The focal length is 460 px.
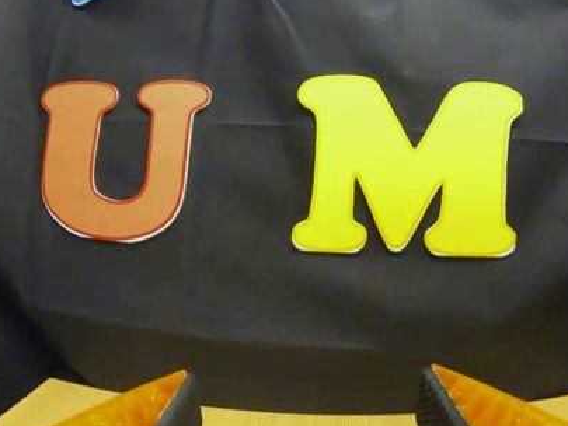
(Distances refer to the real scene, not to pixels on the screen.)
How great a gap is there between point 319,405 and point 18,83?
0.83 metres

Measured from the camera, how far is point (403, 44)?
63.7cm

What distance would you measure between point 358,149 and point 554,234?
1.182 feet

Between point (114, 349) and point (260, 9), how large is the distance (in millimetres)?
686

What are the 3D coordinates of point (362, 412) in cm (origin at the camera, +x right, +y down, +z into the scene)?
(13.3, 40.5, 71.9)

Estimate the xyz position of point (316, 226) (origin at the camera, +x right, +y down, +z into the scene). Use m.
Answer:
(0.048, 0.023, 0.665)

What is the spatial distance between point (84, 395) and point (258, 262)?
1.449ft

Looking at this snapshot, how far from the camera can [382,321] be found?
664 mm

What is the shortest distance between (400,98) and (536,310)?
0.46 metres

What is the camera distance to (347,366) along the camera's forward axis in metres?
0.68

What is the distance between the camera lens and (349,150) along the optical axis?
2.154ft

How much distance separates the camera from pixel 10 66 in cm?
66.8

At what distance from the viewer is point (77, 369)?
716mm

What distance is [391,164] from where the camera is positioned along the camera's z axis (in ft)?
2.14

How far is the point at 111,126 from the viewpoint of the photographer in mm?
680

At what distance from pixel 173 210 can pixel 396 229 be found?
13.39 inches

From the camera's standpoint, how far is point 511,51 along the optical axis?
0.62 meters

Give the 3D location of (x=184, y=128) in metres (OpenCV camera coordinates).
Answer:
(-0.156, -0.148, 0.674)
